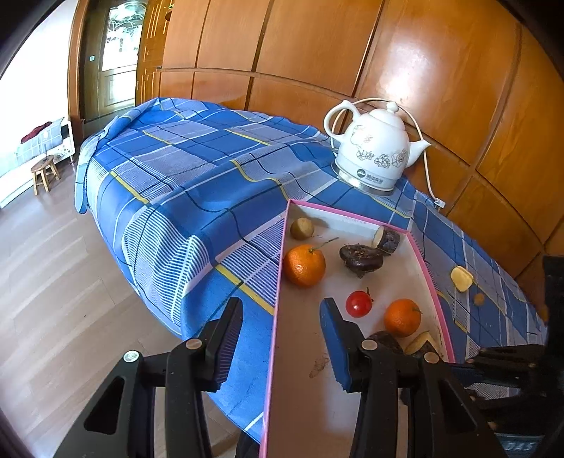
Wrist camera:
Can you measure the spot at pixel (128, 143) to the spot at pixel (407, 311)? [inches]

23.7

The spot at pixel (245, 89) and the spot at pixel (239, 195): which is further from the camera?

spot at pixel (245, 89)

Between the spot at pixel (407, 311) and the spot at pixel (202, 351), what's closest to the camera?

spot at pixel (202, 351)

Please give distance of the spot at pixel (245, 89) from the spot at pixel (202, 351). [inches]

33.6

